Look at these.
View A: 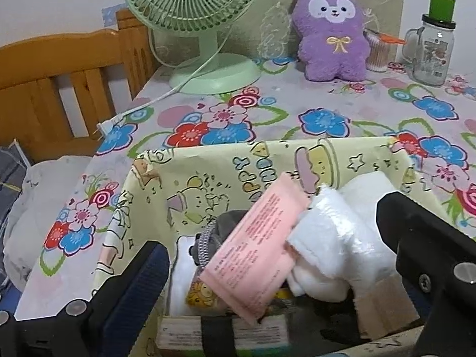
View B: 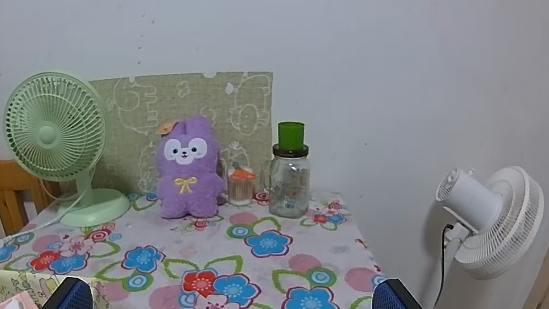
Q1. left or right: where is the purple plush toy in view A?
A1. Right

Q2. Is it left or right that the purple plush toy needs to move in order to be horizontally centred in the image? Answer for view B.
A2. Right

